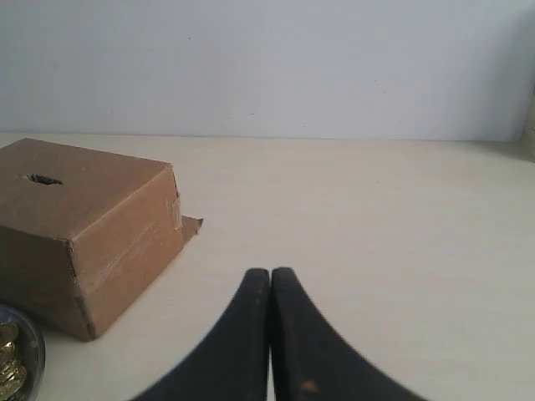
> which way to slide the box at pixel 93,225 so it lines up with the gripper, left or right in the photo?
Right
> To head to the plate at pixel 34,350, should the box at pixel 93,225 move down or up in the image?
Down
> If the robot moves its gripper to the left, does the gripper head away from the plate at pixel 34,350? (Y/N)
N
